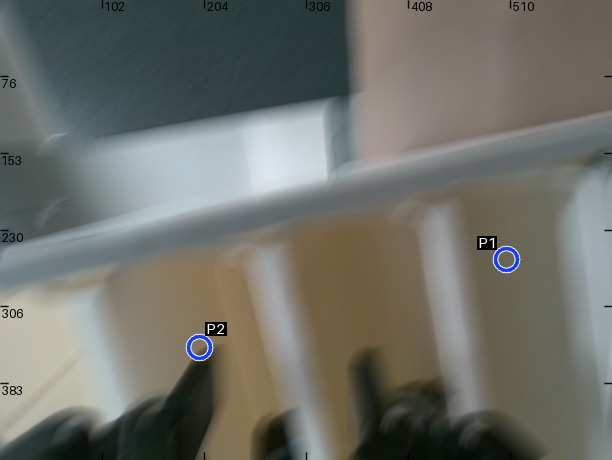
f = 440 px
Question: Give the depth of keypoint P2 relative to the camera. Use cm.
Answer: Close to 27.3cm.

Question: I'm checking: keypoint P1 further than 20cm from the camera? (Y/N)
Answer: Y

